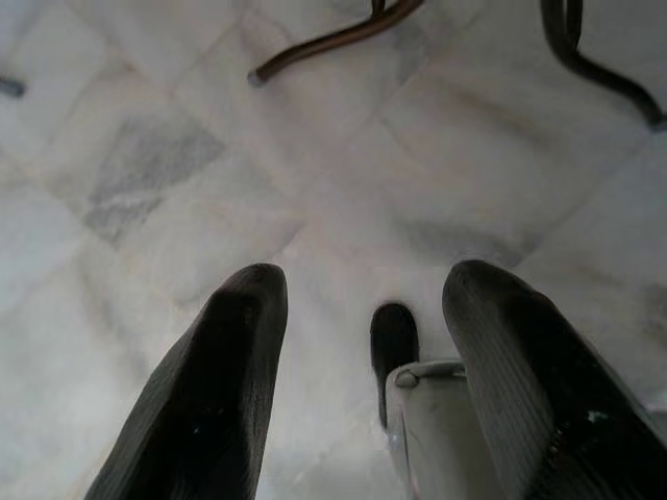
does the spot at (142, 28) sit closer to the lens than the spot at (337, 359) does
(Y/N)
N
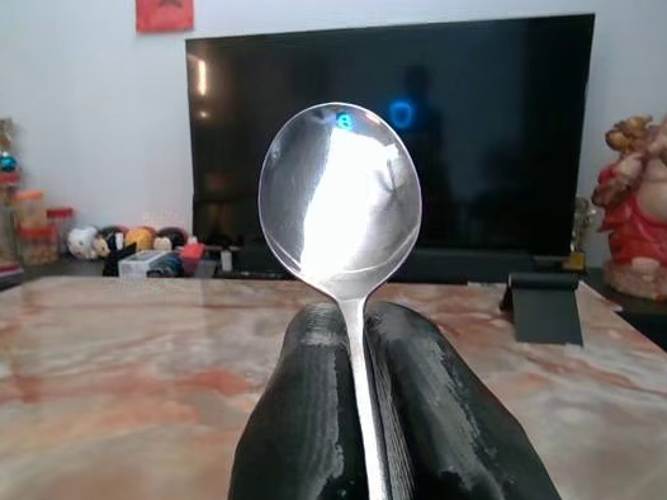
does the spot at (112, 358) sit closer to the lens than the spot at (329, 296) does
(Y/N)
N
